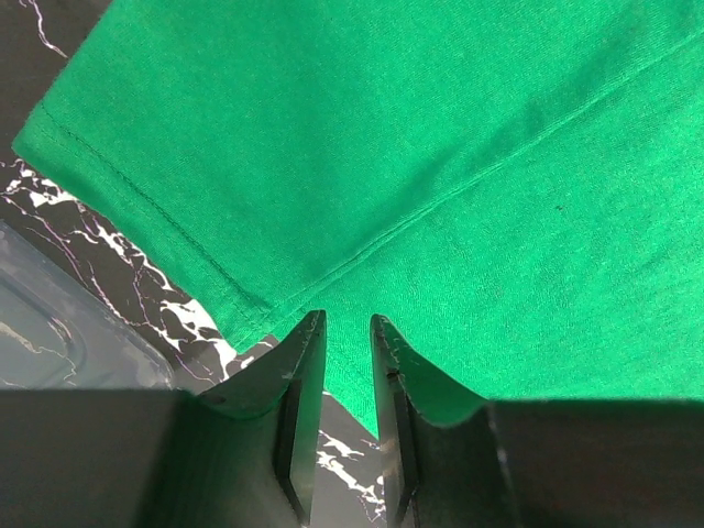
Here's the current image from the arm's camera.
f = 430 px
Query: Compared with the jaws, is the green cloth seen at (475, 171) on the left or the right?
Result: right
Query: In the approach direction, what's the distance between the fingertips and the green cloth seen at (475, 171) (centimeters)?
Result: 3.6
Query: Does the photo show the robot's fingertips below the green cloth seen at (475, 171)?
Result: yes
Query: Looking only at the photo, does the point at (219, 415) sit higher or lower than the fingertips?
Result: lower
